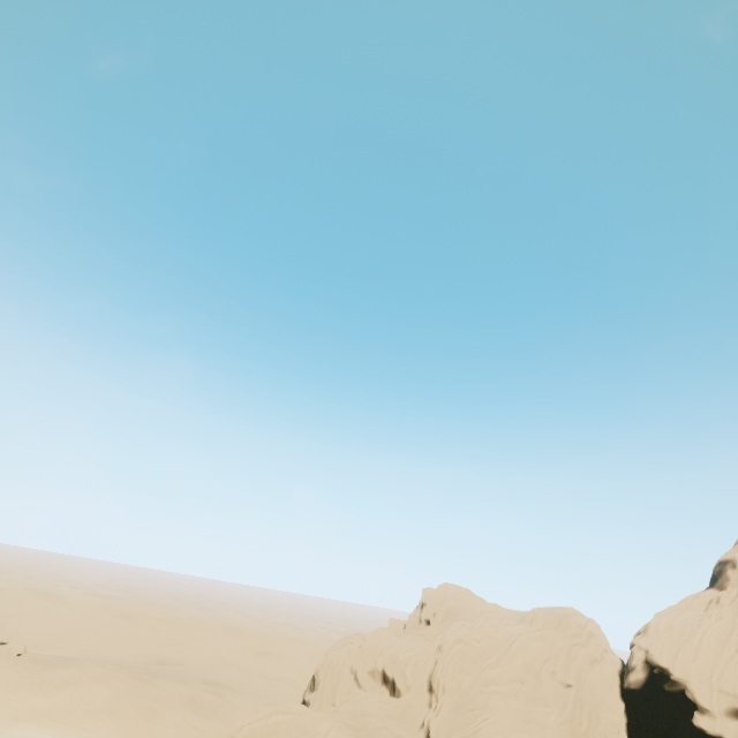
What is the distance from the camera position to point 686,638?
1497 inches

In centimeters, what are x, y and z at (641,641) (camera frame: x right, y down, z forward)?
(3039, 3039, 4112)

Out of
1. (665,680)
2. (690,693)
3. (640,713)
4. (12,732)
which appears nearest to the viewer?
(690,693)

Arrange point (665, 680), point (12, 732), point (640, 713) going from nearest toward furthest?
point (665, 680)
point (640, 713)
point (12, 732)

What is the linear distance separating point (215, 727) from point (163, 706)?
889 centimetres

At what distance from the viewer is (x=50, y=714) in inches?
1826

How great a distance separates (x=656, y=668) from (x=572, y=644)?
919 cm

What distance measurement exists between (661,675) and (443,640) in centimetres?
2235

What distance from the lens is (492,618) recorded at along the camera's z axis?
52.7m

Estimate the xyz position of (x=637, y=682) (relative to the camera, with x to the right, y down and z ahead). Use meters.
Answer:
(28.63, 33.43, 39.41)

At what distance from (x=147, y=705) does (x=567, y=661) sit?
198 feet

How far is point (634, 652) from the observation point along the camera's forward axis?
41.1 m

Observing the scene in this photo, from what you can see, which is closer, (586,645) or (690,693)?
(690,693)

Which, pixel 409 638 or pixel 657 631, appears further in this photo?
pixel 409 638

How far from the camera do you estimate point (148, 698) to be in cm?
5756

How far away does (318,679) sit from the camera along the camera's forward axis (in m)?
49.8

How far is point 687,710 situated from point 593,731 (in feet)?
30.5

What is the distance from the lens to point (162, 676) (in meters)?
69.4

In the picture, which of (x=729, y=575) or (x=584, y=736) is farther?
(x=729, y=575)

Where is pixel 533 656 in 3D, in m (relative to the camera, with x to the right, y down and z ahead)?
(19.61, 34.33, 44.03)

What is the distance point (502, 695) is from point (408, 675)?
1105 cm

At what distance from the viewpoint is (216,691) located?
73188 millimetres

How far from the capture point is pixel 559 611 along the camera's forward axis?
50.7m
